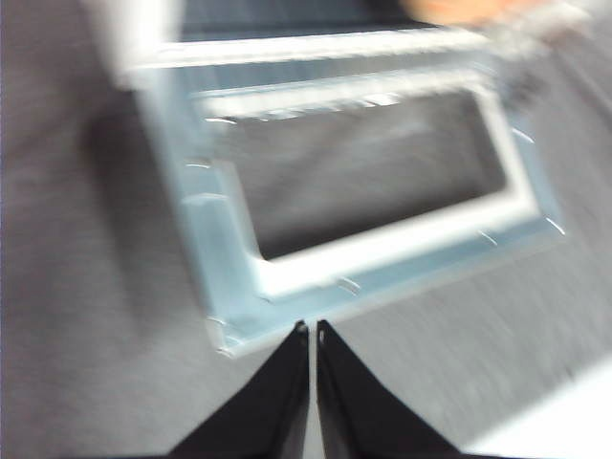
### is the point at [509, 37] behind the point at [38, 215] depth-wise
Yes.

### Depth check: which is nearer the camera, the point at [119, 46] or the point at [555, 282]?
The point at [119, 46].

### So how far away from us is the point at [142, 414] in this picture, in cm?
24.8 centimeters.

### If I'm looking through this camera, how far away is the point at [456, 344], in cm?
34.7 centimeters.

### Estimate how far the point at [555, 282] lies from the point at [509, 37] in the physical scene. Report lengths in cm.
22.0 centimeters.

